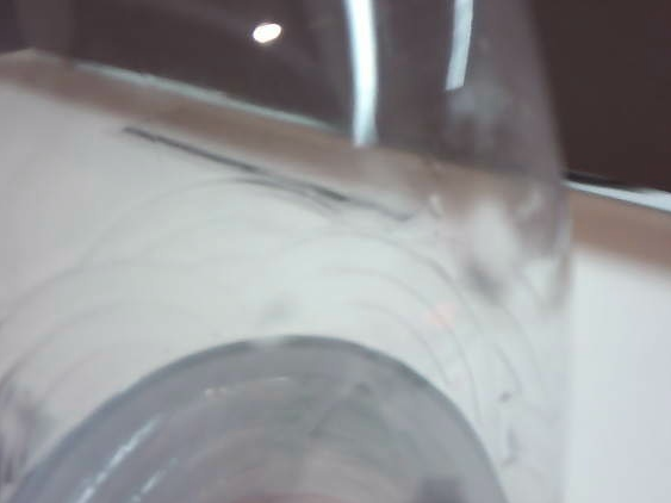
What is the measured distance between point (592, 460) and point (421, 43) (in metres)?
0.55

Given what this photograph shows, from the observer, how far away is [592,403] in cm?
27.1

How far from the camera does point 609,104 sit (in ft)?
1.39

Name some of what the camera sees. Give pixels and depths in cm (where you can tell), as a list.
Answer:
- clear bottle (318, 356)
- white tabletop (651, 356): 30.0 cm

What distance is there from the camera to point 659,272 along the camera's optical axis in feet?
1.22

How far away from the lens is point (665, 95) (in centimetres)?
39.6

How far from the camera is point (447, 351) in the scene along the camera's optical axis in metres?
0.43

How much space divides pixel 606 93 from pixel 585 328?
206 mm

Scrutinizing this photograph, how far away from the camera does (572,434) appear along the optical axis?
255 mm

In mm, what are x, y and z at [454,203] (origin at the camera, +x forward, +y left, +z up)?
(598, -132, 54)

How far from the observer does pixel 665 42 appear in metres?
0.38

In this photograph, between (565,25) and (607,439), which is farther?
(565,25)

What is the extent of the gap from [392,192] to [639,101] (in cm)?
26.0

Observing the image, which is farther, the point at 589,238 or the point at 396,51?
the point at 396,51

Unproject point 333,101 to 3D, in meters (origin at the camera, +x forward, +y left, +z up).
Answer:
(0.712, 0.003, 0.197)

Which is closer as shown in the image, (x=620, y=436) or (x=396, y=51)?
(x=620, y=436)

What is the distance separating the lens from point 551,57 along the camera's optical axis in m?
0.43

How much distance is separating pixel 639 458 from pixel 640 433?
0.02m
